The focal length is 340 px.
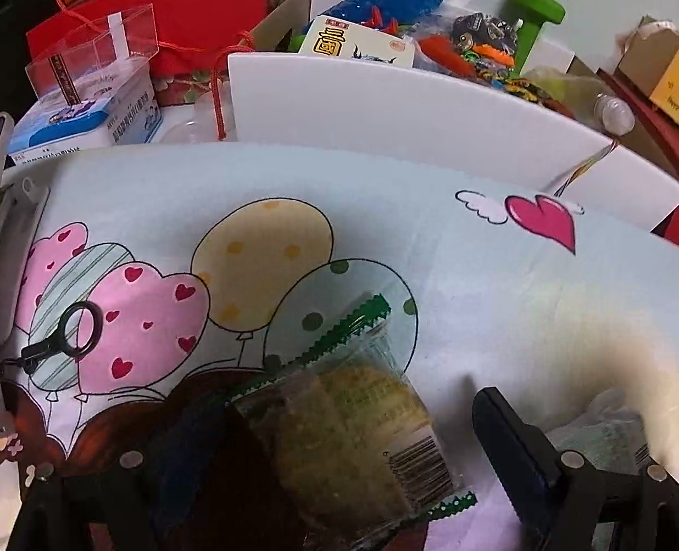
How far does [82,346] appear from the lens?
11.0 cm

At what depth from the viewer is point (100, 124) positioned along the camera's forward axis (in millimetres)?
201

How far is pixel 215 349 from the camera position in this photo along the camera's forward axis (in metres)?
0.116

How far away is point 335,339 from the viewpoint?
110mm

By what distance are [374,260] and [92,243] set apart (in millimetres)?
139

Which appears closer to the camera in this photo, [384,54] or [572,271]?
[572,271]

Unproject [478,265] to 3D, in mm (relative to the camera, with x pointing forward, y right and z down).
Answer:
(147, 64, -5)

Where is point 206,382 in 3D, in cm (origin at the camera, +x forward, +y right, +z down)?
(11.0, -4.8, 3.8)

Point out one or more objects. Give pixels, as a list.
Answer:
- clear-wrapped round cake (350,438)

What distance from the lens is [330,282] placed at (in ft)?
0.439

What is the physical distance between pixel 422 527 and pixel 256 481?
0.059 metres

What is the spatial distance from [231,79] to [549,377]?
9.55 inches

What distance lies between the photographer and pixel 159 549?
0.041 m

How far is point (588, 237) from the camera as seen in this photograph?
6.71 inches

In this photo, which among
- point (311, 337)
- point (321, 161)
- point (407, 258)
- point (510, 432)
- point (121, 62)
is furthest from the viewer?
point (121, 62)

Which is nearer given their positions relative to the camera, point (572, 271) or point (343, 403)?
point (343, 403)

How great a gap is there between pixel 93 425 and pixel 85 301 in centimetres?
5.6

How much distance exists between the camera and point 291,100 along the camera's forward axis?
194 millimetres
